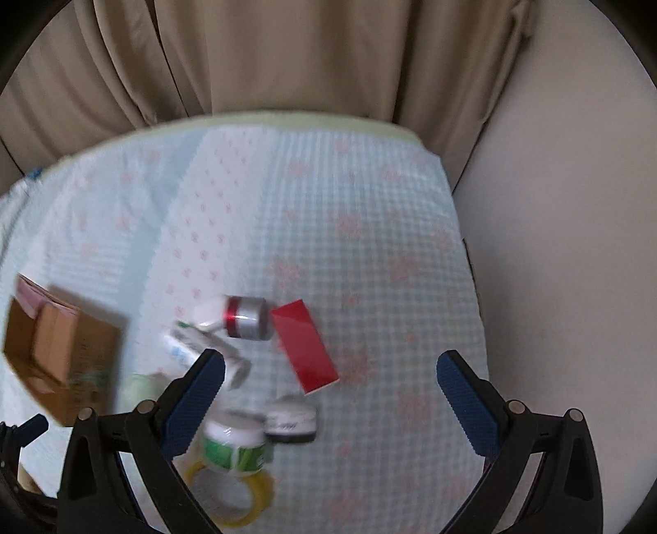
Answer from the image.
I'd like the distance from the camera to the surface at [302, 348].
26.0cm
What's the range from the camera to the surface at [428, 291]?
34.6cm
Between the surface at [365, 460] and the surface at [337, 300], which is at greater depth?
The surface at [337, 300]
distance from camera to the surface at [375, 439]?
25.6cm
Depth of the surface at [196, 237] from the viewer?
35.4cm
